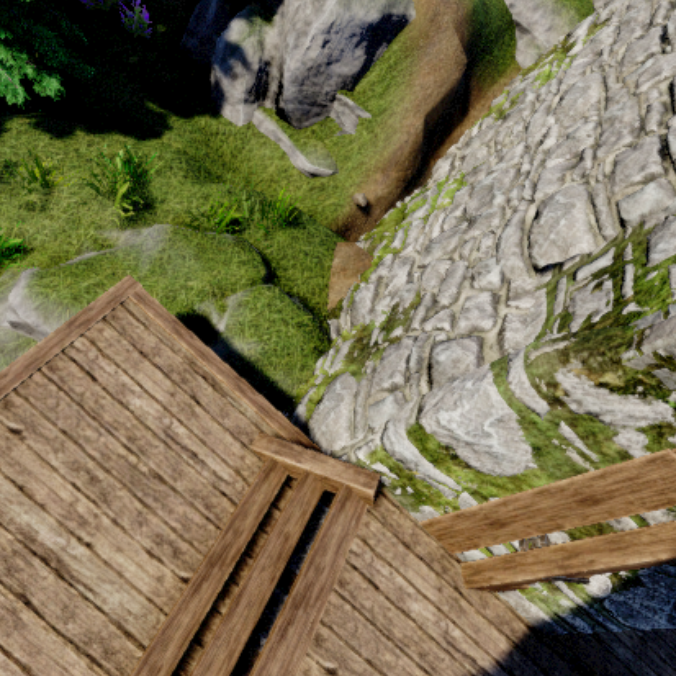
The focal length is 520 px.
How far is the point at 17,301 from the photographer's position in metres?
5.68

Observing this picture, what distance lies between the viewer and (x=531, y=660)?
4.81 metres

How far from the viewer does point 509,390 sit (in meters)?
3.50

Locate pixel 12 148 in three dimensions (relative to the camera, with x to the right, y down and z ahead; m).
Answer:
(-4.28, -2.50, 6.38)

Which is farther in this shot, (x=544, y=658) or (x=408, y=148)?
(x=408, y=148)

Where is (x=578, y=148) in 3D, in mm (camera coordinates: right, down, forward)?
(2481, -1995, 5467)

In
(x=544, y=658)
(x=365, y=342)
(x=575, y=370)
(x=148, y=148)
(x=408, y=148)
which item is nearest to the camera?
(x=575, y=370)

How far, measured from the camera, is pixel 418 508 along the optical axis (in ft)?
15.2

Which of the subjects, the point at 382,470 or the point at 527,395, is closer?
the point at 527,395

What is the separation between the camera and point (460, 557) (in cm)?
481

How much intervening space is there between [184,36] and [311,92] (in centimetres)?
244

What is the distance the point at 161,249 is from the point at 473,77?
226 inches

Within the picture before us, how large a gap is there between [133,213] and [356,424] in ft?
12.8

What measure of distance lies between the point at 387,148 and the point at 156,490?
5885 millimetres

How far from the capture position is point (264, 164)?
7.99 meters

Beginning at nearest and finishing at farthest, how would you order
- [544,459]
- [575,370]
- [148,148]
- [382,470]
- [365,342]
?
[575,370], [544,459], [382,470], [365,342], [148,148]

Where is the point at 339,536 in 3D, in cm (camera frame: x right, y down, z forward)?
(-1, 149, 418)

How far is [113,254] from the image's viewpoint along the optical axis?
6128 mm

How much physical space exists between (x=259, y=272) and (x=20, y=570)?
13.1 feet

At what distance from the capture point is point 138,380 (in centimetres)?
434

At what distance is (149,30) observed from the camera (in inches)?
302

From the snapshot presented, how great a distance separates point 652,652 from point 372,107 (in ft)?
25.3

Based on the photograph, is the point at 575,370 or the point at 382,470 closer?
the point at 575,370
